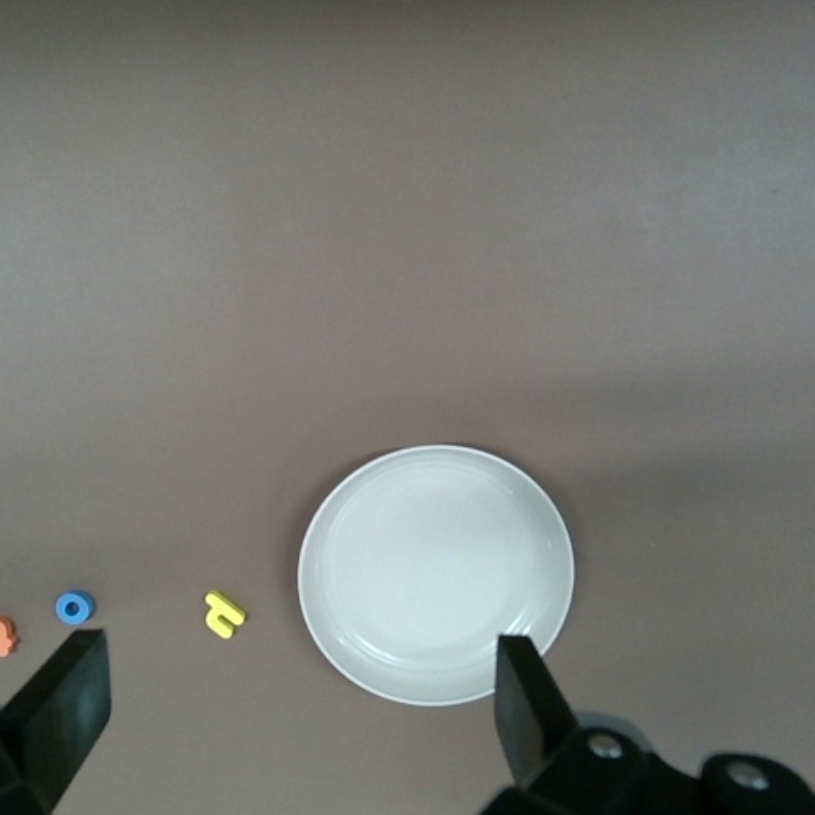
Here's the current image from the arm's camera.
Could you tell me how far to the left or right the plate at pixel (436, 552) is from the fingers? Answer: 77 millimetres right or so.
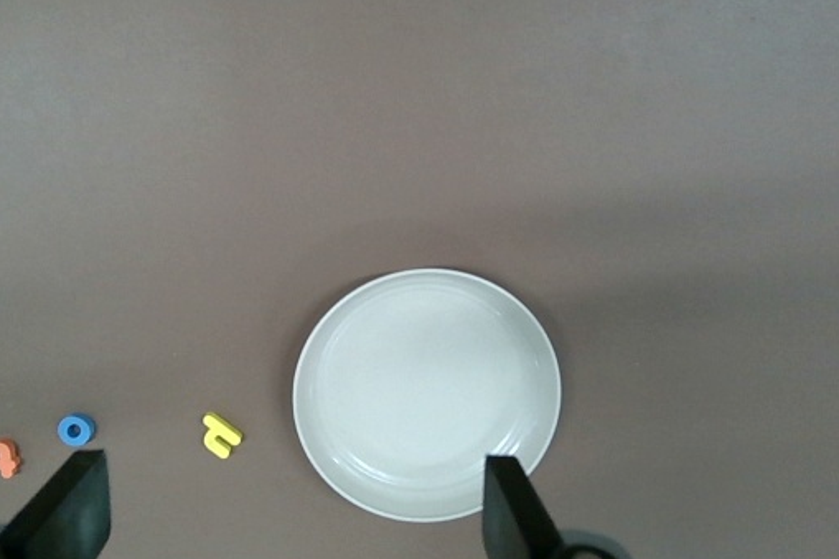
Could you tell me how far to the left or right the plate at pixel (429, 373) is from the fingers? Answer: 79 millimetres right or so.
